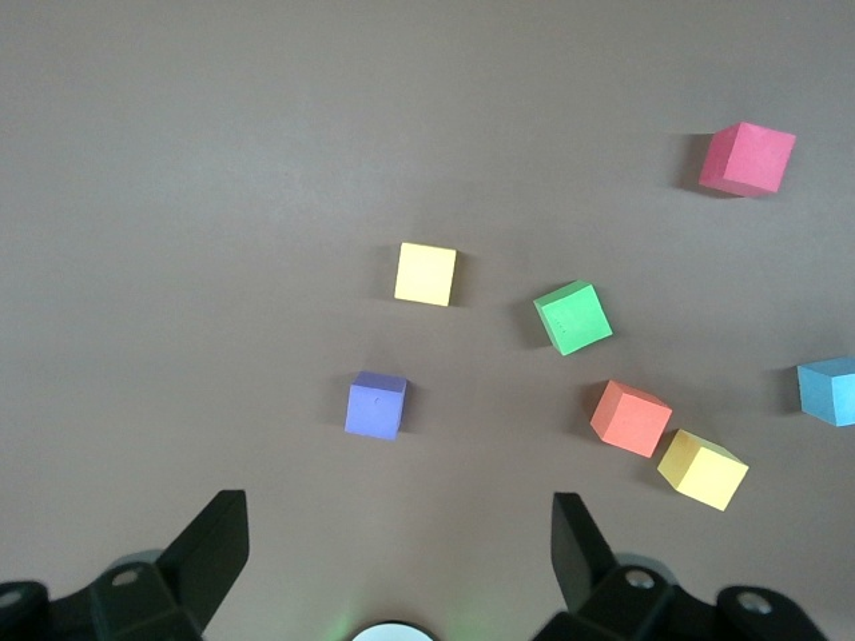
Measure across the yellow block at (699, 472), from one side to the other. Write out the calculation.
Real size ~ 6.7 cm
Endpoints: (687, 495), (715, 445)
Size in the image = sqrt((715 - 687)**2 + (495 - 445)**2) = 57 px
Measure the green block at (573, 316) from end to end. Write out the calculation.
Real size ~ 6.9 cm
Endpoints: (561, 289), (586, 345)
Size in the image = sqrt((586 - 561)**2 + (345 - 289)**2) = 61 px
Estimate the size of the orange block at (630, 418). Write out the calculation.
Real size ~ 6.9 cm
Endpoints: (618, 446), (642, 391)
Size in the image = sqrt((642 - 618)**2 + (446 - 391)**2) = 60 px
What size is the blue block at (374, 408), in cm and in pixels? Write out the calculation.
Real size ~ 7.6 cm
Endpoints: (370, 436), (380, 374)
Size in the image = sqrt((380 - 370)**2 + (436 - 374)**2) = 63 px
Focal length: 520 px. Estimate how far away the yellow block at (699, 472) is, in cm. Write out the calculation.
Depth = focal length * real size / size in the image = 520 * 6.7 / 57 = 61.1 cm
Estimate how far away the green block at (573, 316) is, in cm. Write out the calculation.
Depth = focal length * real size / size in the image = 520 * 6.9 / 61 = 58.8 cm
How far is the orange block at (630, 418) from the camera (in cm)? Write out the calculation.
Depth = focal length * real size / size in the image = 520 * 6.9 / 60 = 59.8 cm
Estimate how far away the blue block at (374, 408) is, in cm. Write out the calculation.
Depth = focal length * real size / size in the image = 520 * 7.6 / 63 = 62.7 cm
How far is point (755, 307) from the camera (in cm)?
62.0
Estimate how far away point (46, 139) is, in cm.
63.1
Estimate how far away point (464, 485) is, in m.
0.675
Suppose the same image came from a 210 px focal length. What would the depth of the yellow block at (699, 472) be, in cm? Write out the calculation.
Depth = focal length * real size / size in the image = 210 * 6.7 / 57 = 24.7 cm
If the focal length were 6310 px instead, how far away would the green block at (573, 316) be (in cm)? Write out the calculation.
Depth = focal length * real size / size in the image = 6310 * 6.9 / 61 = 713.8 cm
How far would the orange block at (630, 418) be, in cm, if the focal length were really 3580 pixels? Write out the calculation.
Depth = focal length * real size / size in the image = 3580 * 6.9 / 60 = 411.7 cm
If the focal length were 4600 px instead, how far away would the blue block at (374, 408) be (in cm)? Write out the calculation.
Depth = focal length * real size / size in the image = 4600 * 7.6 / 63 = 554.9 cm
